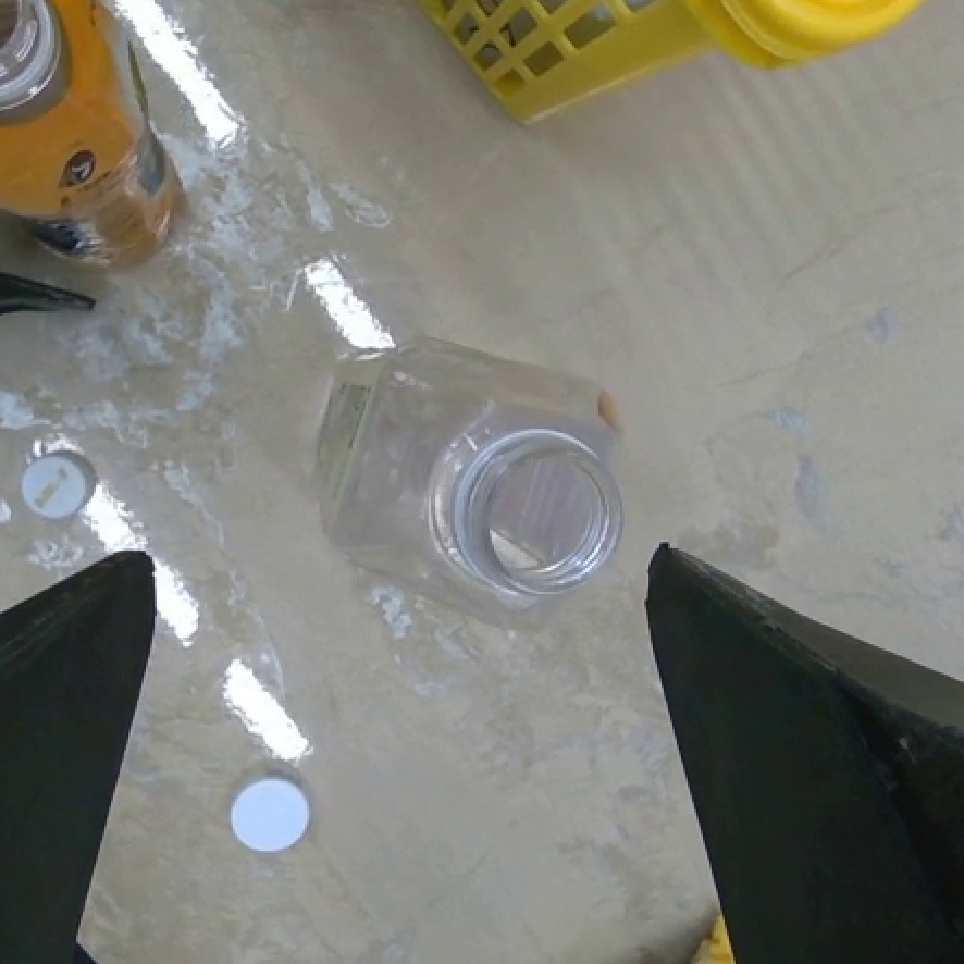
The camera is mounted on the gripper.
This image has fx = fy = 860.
Prompt: With the camera's leftward direction counted as positive, is the sideways correction the gripper needs to line up with the bottle located at [14, 83] positive or negative?
Response: positive

Prompt: Scanning the photo from its right edge to its left, does the centre come after or before the bottle located at [14, 83]?
Response: before

